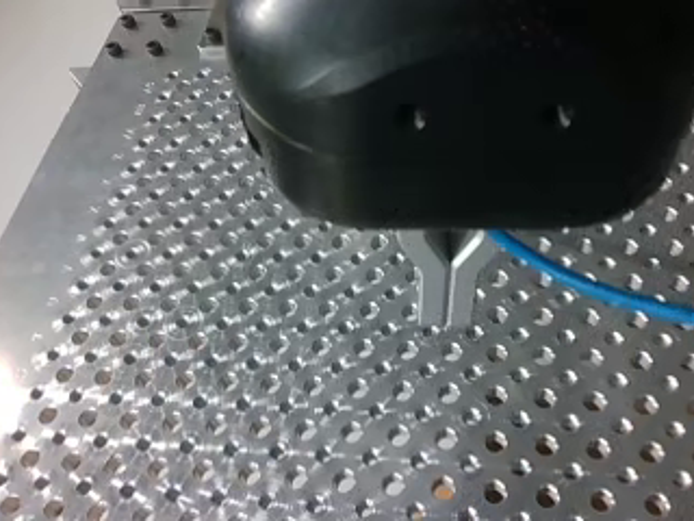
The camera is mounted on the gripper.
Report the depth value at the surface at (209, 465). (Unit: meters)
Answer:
Somewhere near 0.280 m.
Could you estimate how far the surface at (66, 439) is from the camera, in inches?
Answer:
11.8 in, roughly.
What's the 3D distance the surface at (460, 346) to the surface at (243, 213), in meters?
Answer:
I get 0.142 m.
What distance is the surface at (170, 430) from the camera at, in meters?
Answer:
0.293 m from the camera.
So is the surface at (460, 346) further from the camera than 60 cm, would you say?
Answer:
No
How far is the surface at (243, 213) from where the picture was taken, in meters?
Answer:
I'd say 0.361 m.
